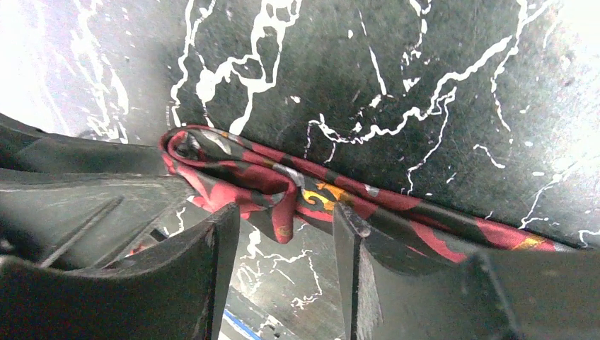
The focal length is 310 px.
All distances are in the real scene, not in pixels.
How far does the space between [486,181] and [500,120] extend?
0.085ft

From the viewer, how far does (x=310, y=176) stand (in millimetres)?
158

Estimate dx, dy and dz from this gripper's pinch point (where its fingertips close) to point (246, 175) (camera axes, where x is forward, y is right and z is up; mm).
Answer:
(16, -21, 16)

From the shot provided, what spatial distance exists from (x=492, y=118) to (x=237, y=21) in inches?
4.46

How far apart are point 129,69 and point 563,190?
235mm

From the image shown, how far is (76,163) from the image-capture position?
0.190 m

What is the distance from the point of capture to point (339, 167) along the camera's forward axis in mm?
153

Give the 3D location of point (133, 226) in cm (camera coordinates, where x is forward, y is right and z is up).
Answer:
(15.9, -8.7, -2.8)

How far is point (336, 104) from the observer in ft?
0.445

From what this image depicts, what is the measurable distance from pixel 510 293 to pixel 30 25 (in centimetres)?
32.5

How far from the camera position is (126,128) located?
236 mm

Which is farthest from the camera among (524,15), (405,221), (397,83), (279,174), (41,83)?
(41,83)

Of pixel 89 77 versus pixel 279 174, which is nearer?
pixel 279 174

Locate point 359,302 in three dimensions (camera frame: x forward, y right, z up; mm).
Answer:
(83, 16, -35)

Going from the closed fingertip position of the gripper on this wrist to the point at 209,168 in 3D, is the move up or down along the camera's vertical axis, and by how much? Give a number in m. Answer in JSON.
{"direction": "up", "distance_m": 0.020}

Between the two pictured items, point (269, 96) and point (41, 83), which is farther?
point (41, 83)

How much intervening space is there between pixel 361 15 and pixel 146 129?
0.581ft

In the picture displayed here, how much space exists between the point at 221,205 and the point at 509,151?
13.1 cm

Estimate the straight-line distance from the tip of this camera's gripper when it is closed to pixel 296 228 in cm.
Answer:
4.9

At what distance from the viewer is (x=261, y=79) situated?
0.149 meters

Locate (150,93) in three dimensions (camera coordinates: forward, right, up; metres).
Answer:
(0.199, -0.098, 0.052)

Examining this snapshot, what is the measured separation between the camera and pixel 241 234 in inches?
9.10

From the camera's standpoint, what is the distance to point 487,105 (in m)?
0.107

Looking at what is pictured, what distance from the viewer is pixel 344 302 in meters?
0.107

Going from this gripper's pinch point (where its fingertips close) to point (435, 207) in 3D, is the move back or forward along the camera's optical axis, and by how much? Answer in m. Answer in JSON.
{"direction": "back", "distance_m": 0.018}

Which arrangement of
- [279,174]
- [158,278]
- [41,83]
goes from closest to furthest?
[158,278], [279,174], [41,83]

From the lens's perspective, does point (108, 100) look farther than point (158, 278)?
Yes
